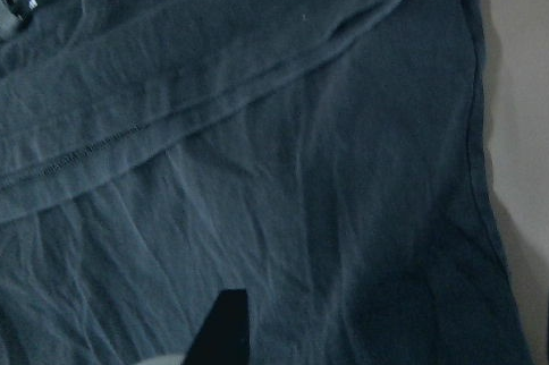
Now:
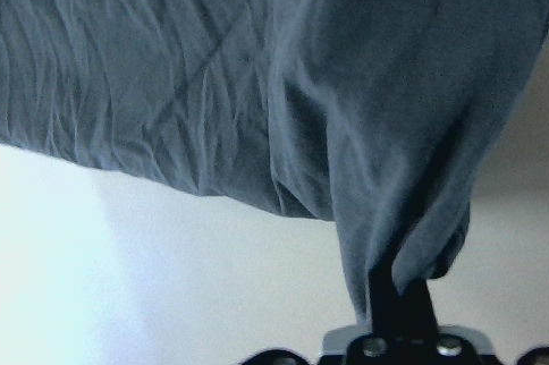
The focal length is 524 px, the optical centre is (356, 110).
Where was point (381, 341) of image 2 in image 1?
on the gripper
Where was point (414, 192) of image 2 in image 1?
out of view
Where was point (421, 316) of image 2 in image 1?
on the gripper
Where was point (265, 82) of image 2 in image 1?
out of view
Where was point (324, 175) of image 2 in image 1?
out of view
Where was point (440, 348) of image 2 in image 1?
on the gripper
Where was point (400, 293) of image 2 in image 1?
out of view
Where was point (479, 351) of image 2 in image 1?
on the gripper
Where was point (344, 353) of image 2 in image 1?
on the gripper
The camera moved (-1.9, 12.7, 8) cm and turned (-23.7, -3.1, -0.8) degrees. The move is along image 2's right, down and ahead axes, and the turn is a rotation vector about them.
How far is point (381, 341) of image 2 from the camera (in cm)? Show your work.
In image 1: it moves with the camera, so can't triangulate
Estimated depth ≈ 10.9 cm
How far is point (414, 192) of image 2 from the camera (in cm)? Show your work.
In image 1: out of view, so can't triangulate
Estimated depth ≈ 15.9 cm
